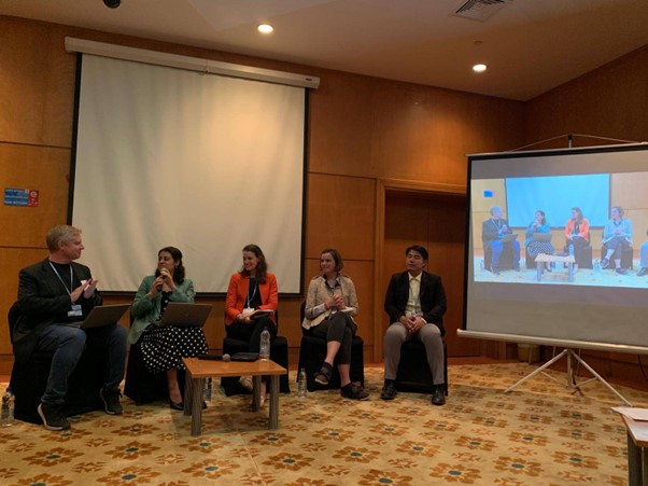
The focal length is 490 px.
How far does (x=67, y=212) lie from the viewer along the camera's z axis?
4.29 m

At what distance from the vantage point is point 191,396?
314 centimetres

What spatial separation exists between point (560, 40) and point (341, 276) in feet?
9.62

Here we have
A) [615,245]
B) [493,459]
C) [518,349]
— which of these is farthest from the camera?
[518,349]

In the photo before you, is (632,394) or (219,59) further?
(219,59)

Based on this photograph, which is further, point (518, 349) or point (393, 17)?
point (518, 349)

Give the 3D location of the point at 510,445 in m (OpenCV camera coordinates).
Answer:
(1.04, 1.13, 2.74)

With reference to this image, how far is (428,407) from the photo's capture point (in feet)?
11.4

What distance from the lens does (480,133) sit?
18.9 feet

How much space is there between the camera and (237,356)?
3.10 metres

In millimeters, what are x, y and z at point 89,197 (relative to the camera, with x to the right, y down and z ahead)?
(-2048, -396, 4305)

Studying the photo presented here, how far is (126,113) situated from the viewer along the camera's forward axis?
4.47 metres

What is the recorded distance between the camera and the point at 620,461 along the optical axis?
2527 millimetres

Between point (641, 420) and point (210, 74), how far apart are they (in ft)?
14.4

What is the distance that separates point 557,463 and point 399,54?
3.79m

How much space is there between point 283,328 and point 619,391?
299 cm

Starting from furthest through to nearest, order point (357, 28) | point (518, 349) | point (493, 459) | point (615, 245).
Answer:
point (518, 349) → point (357, 28) → point (615, 245) → point (493, 459)

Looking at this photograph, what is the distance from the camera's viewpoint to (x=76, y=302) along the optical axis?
10.3ft

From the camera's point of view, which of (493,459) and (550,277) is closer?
(493,459)

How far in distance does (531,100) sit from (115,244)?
4.92 metres

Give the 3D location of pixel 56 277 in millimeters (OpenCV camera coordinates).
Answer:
(-1660, 214, 3053)

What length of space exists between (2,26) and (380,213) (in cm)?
385

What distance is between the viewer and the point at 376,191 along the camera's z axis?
5.28 meters
